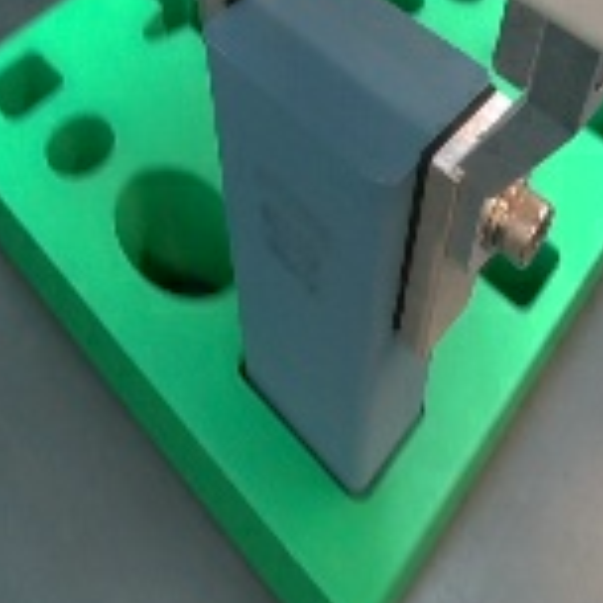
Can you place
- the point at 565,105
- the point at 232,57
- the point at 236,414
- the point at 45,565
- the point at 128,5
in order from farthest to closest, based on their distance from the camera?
the point at 128,5 > the point at 45,565 > the point at 236,414 > the point at 232,57 > the point at 565,105

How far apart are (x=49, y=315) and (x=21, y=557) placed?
0.081 metres

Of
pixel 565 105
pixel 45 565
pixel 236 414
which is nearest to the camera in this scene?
pixel 565 105

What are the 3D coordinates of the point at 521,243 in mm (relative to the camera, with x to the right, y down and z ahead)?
(39, -8, 110)

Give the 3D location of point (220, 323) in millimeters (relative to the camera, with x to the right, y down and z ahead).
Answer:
(-27, 6, 206)

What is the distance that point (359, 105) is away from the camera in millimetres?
114

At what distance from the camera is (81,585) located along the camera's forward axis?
21.4cm

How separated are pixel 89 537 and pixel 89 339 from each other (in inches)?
2.16

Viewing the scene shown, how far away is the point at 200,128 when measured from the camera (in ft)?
0.811

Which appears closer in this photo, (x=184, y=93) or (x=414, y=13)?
(x=184, y=93)

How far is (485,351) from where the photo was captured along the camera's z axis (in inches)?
7.95

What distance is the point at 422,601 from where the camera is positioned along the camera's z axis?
0.212 meters

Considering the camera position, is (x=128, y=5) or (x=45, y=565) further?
(x=128, y=5)

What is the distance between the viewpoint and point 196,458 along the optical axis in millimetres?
199

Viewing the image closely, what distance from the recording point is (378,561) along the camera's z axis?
0.556 feet

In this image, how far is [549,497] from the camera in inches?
9.08

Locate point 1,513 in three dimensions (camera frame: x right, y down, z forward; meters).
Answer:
(-0.111, 0.059, 0.226)

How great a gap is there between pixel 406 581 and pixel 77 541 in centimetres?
11.8

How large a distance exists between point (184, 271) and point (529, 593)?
0.167 metres

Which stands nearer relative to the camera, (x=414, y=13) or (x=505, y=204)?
(x=505, y=204)

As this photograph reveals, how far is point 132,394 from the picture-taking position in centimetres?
22.5

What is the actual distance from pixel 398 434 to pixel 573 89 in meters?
0.102

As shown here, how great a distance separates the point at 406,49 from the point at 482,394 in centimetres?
10.1
